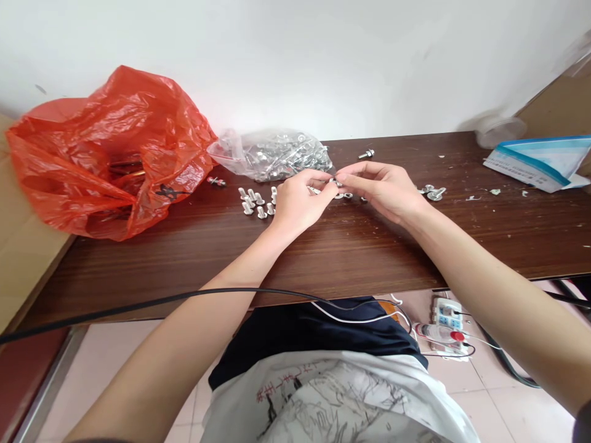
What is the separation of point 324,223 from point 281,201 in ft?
0.283

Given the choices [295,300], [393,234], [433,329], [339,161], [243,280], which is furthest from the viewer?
[433,329]

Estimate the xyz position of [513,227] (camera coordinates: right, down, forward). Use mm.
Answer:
(311, 11, 279)

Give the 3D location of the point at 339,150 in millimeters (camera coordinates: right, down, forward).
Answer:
(88, -188, 399)

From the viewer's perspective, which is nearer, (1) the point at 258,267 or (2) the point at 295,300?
(1) the point at 258,267

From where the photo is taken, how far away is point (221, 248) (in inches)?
10.45

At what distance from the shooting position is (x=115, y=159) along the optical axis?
1.310 ft

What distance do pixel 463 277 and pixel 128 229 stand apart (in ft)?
1.323

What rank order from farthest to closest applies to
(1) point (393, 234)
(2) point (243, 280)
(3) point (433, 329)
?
(3) point (433, 329) > (1) point (393, 234) > (2) point (243, 280)

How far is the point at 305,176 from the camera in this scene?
0.238 metres

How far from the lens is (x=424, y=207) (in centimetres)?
20.8

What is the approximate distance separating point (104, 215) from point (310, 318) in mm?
392

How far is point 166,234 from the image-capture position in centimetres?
28.0

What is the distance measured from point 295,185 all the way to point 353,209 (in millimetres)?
121

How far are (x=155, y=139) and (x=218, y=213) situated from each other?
0.858 feet

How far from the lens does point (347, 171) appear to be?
10.18 inches

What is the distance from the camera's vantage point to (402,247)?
259mm

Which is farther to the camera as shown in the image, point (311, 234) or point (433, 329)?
point (433, 329)

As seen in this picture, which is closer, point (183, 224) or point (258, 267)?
point (258, 267)

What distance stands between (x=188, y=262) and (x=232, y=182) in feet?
0.635

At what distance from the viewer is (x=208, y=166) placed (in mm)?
314

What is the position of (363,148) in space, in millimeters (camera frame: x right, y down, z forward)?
(138, -197, 405)

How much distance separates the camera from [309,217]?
8.64 inches
